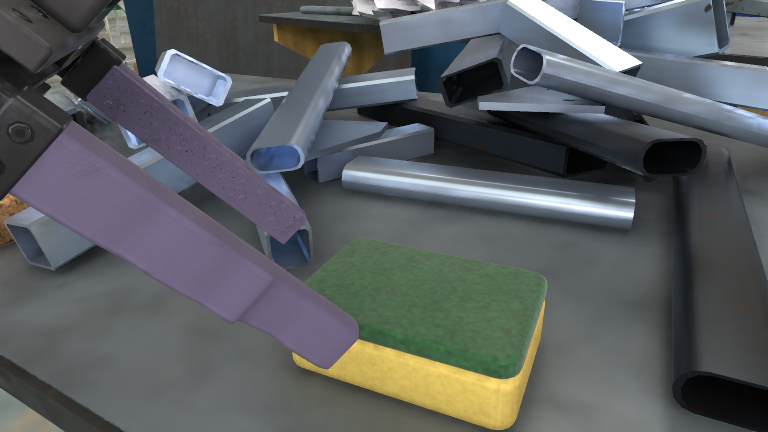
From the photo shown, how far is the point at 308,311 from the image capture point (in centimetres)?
15.2

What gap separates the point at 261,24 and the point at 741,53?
83.41 inches

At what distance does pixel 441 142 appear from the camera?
1.668 feet

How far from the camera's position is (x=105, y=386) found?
21.0 cm

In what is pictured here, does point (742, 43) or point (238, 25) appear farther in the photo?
point (238, 25)

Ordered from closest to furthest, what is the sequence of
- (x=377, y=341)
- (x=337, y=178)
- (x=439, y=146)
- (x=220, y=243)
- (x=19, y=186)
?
(x=19, y=186), (x=220, y=243), (x=377, y=341), (x=337, y=178), (x=439, y=146)

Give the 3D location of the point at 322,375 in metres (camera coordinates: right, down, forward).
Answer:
(-0.025, 0.066, 0.214)

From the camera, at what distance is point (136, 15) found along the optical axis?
102.50 inches

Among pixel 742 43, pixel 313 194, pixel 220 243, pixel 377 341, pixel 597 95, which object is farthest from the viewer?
pixel 742 43

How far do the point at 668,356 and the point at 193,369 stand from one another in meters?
0.201

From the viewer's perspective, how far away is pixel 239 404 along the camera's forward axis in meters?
0.200

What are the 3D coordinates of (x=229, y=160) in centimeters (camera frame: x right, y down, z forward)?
(-6.5, -2.4, 21.9)

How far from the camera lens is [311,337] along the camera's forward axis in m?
0.155

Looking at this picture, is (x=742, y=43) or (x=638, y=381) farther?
(x=742, y=43)

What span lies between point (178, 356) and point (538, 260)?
19.4 centimetres

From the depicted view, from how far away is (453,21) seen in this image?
48.7 cm

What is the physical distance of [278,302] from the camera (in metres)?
0.147

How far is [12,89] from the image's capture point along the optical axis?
0.110m

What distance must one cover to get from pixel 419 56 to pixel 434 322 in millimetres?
2310

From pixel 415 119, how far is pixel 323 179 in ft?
0.435

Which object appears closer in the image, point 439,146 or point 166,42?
point 439,146

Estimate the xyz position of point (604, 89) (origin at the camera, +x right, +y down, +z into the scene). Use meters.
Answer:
(0.138, -0.079, 0.325)

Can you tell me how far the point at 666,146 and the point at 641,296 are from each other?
0.090 m
